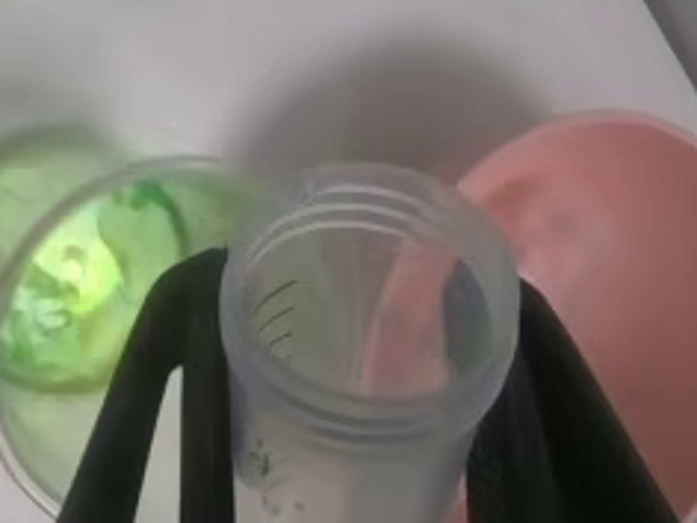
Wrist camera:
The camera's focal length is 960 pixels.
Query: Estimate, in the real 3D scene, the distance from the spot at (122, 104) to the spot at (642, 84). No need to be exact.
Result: 199 millimetres.
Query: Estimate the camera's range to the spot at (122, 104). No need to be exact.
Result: 280 millimetres.
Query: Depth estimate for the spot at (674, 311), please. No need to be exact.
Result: 340 millimetres.
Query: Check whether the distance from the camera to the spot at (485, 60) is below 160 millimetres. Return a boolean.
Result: False
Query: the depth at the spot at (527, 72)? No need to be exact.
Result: 348 millimetres.
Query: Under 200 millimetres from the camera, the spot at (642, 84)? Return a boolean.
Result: False
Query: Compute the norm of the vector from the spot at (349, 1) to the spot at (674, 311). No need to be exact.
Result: 152 millimetres.
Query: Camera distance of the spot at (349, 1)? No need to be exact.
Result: 310 millimetres.
